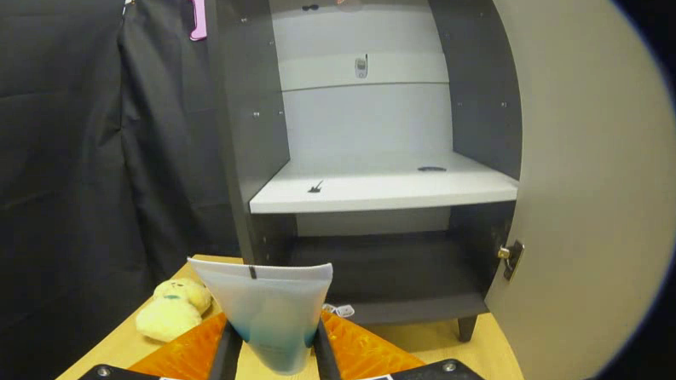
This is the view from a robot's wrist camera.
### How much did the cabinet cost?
Can't tell from the photo.

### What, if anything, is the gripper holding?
The gripper is holding a translucent, pale blue-white item that looks like a pouch or cup.

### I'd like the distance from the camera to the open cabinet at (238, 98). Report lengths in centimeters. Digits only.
29.2

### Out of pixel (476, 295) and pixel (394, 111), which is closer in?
pixel (476, 295)

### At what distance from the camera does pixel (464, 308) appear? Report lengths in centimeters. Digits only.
35.5

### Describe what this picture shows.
A gripper with orange fingers holds a translucent, pale item in front of an open dark cabinet with a white shelf, with a soft yellow object on the wooden surface to the left and a black curtain behind it.

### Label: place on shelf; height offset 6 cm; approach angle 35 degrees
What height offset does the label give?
6 cm

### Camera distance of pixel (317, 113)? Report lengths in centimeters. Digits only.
55.5

